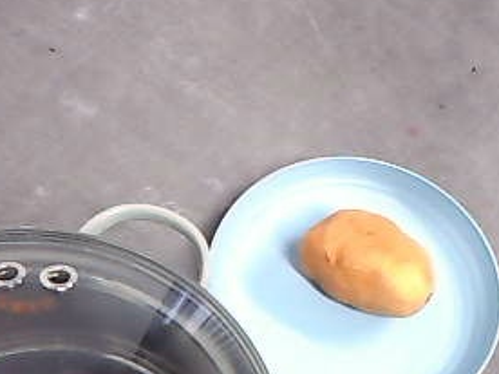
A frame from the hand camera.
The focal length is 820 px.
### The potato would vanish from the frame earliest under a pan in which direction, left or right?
left

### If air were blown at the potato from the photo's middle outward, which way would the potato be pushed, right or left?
right

